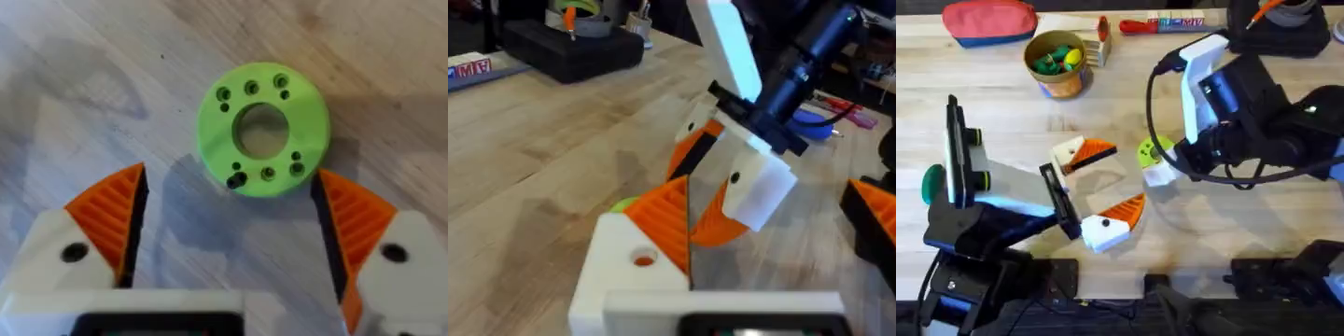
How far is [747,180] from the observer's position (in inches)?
9.83

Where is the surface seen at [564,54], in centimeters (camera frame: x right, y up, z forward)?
(-18.0, 19.2, 58.6)

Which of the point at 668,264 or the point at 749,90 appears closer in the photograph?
the point at 668,264

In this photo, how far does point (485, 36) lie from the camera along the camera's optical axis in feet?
8.18

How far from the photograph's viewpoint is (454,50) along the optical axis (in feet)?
8.11

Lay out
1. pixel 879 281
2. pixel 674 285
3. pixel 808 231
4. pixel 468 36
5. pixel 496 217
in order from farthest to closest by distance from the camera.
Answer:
pixel 468 36
pixel 808 231
pixel 879 281
pixel 496 217
pixel 674 285

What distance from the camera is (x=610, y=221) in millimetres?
127

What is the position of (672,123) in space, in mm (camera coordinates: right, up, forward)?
(1, 76, 583)

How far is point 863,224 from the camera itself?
14.7cm

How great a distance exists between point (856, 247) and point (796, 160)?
191 millimetres

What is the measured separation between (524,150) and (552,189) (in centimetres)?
8.4

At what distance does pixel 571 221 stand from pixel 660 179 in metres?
0.13

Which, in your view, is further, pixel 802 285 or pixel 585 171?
pixel 585 171

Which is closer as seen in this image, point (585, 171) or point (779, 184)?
point (779, 184)

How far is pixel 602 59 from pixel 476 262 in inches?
18.12

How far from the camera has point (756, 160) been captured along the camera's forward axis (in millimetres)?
251

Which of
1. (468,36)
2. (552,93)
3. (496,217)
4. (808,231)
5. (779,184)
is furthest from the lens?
(468,36)

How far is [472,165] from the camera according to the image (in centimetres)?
40.5

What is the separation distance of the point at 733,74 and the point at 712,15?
0.05 meters

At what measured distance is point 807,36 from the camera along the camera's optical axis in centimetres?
27.3

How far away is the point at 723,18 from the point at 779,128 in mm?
93

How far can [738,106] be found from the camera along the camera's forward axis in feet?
0.93

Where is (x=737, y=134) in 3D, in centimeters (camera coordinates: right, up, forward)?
(5.3, 2.7, 27.2)
